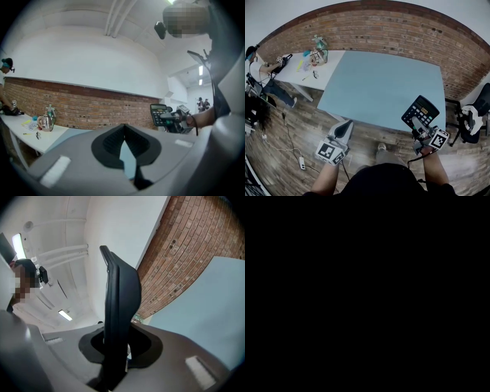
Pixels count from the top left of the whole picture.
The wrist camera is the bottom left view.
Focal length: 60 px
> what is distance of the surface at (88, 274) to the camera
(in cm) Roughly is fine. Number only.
180
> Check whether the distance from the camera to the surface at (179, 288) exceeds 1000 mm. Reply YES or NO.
NO
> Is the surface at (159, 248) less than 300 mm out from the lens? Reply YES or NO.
NO
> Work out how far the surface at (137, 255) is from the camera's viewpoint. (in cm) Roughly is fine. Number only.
64
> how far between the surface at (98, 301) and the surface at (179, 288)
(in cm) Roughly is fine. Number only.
239
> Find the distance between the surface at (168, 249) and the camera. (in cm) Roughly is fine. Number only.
50
